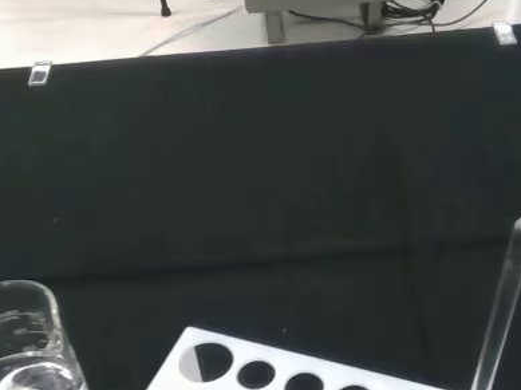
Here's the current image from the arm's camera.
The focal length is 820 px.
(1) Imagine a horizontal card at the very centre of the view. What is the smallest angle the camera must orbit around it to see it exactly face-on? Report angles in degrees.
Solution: 52
